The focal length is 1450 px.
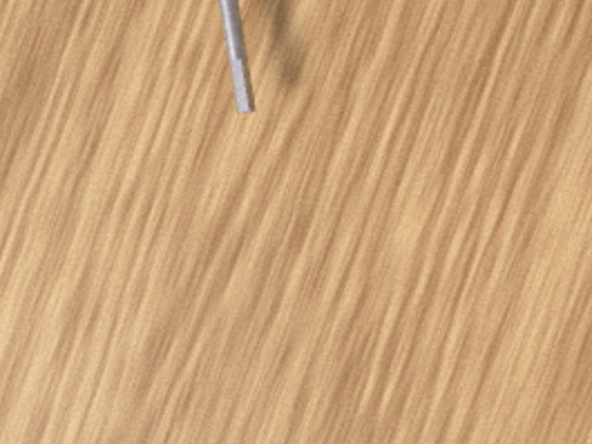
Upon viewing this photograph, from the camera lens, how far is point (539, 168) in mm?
271

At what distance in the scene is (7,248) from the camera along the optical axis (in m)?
0.29

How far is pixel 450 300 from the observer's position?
0.908ft

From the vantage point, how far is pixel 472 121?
0.27 meters
